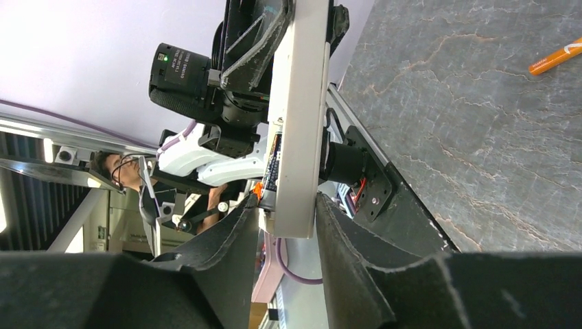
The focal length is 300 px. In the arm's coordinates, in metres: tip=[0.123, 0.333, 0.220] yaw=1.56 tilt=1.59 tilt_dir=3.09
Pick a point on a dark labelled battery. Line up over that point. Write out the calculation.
Dark labelled battery: at (272, 161)
Going straight down, the gripper lands at: (286, 199)
Error right in the picture: about 0.009 m (measured parallel to the ground, though from here the point appears left of the landing spot)
Error up in the picture: about 0.014 m
Picture right, in the arm's axes = (cos(yaw), sin(yaw)) = (cos(1.56), sin(1.56)) = (0.011, 1.000)
Picture up, in the arm's axes = (-sin(yaw), cos(yaw)) = (-1.000, 0.011)
Move = error right * picture right + error up * picture up = 0.009 * (0.011, 1.000) + 0.014 * (-1.000, 0.011) = (-0.014, 0.009) m
New position = tip + move = (0.123, 0.333) + (-0.014, 0.009) = (0.109, 0.342) m
Length of the move = sqrt((-0.014)^2 + 0.009^2) = 0.017 m
Lined up already (within 0.02 m)? 0.017 < 0.02, so yes
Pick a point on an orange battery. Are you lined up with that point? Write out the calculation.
Orange battery: at (556, 56)
Going straight down, the gripper lands at: (286, 199)
Error right in the picture: about 0.082 m
Error up in the picture: about 0.133 m
Picture right, in the arm's axes = (cos(yaw), sin(yaw)) = (cos(1.56), sin(1.56)) = (0.011, 1.000)
Picture up, in the arm's axes = (-sin(yaw), cos(yaw)) = (-1.000, 0.011)
Move = error right * picture right + error up * picture up = 0.082 * (0.011, 1.000) + 0.133 * (-1.000, 0.011) = (-0.132, 0.083) m
New position = tip + move = (0.123, 0.333) + (-0.132, 0.083) = (-0.009, 0.416) m
Length of the move = sqrt((-0.132)^2 + 0.083^2) = 0.156 m
Lined up (within 0.02 m)? 0.156 >= 0.02, so no
